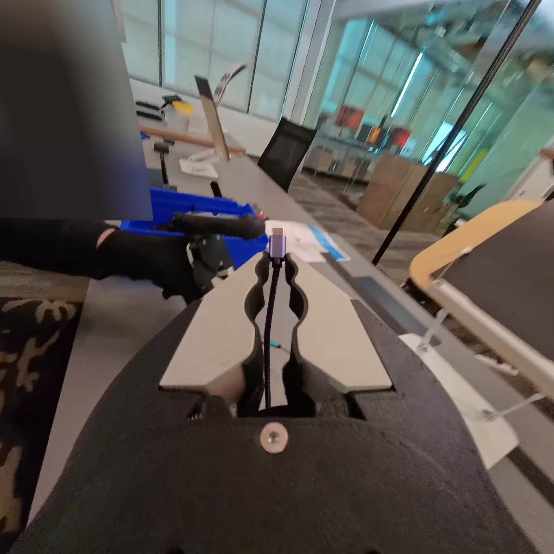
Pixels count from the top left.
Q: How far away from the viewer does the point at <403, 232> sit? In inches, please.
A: 144.5
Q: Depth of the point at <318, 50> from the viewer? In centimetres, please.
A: 409.2
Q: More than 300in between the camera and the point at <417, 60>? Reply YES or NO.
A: NO
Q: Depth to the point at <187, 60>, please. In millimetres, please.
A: 3799
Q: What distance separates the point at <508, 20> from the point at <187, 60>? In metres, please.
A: 4.139
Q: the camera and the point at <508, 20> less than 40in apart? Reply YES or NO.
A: NO
